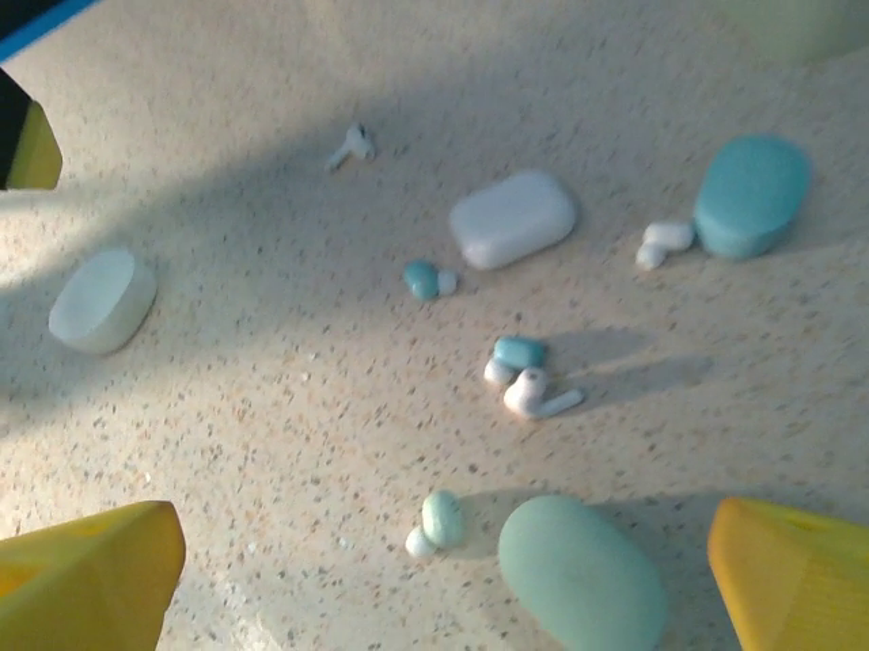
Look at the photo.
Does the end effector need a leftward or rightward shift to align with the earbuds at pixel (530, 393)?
right
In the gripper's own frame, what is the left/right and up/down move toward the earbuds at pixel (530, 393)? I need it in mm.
36 right, 47 down
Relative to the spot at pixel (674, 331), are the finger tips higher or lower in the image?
lower
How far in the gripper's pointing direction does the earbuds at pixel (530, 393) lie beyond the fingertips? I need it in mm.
116
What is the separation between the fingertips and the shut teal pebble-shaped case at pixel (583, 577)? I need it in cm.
10.7
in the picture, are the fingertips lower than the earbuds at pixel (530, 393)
yes
